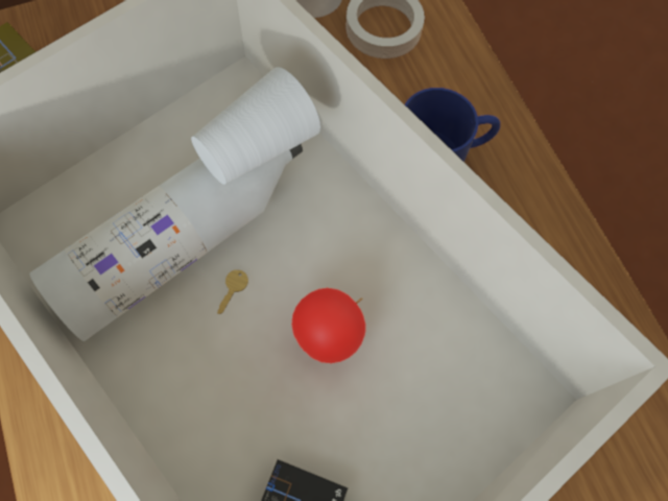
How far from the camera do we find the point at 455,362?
685 mm

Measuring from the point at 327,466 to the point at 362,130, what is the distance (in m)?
0.350

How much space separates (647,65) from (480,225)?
1.532m

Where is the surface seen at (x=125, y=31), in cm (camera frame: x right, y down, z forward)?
(-21.6, -22.7, 66.0)

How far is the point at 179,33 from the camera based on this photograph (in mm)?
716

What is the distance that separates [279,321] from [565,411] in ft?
1.031

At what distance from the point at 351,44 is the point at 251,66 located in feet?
0.447

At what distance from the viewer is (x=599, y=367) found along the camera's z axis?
0.593 metres

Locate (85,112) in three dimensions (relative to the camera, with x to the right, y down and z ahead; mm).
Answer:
(-277, -154, 708)

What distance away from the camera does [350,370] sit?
2.227 ft

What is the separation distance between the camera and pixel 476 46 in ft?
2.789

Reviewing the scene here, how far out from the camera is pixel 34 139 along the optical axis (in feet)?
2.253

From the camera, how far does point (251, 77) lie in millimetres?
817

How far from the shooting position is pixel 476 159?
784 mm

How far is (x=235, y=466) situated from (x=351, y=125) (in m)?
0.377

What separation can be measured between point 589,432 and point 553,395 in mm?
181

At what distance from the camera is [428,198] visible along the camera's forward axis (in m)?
0.660

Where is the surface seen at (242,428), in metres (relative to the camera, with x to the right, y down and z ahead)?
(-0.094, 0.182, 0.653)
